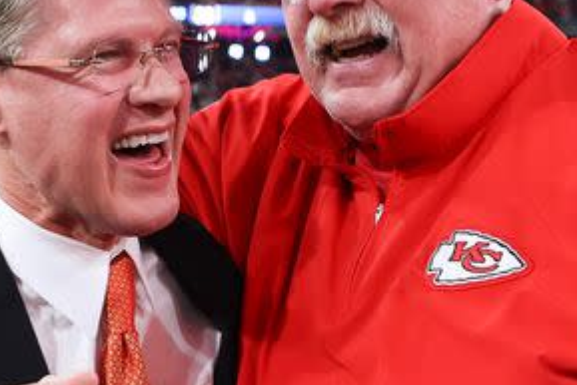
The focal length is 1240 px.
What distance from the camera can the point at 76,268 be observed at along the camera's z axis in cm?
200

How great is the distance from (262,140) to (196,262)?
1.08 feet

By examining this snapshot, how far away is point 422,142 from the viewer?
2.04 metres

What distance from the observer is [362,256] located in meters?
2.06

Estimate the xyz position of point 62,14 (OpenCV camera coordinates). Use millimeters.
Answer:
(-346, -272, 1902)

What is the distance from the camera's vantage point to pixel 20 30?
1910 mm

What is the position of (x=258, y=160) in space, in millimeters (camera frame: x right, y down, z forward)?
(-57, -61, 2377)

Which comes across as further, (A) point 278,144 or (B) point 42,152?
(A) point 278,144

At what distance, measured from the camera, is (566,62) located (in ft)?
6.91

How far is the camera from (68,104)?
1915 millimetres

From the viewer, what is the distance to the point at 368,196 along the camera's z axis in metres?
2.17

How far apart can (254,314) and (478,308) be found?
45 cm

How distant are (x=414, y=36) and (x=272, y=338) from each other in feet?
1.88

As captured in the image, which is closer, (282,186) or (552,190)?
(552,190)

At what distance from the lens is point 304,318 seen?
2082mm

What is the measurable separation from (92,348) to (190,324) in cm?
26

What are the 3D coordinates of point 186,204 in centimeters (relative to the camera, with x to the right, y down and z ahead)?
(-19, 2, 232)

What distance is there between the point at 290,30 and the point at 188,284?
496mm

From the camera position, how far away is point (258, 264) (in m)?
2.21

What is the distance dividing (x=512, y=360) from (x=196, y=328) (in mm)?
604
